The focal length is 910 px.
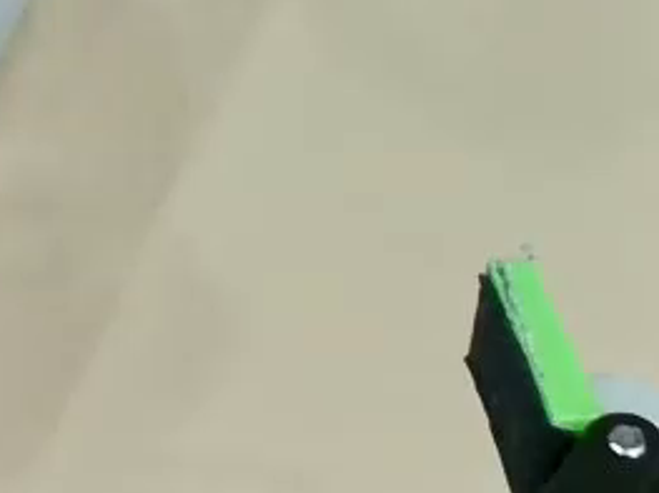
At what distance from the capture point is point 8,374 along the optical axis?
40.1 centimetres

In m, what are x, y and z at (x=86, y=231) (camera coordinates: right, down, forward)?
(-0.112, -0.006, 0.410)

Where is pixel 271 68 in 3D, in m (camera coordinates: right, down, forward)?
(-0.027, -0.083, 0.419)

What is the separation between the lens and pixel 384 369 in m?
0.401

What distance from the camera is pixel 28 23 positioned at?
423 mm

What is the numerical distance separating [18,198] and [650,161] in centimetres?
29.9

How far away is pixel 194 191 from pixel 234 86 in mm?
53

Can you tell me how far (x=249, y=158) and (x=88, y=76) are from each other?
89mm

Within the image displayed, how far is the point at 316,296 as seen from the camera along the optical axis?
40.5cm

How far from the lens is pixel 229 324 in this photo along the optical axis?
15.91 inches

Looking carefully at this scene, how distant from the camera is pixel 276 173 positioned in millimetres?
412

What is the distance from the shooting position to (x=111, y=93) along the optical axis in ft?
1.372

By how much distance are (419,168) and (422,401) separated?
0.105 meters

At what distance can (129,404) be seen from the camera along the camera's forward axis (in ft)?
1.309

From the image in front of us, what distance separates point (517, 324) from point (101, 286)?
0.306 meters

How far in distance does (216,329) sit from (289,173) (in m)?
0.078

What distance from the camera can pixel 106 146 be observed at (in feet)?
1.361

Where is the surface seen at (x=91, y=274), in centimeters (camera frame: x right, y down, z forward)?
(-10.9, 1.4, 40.7)
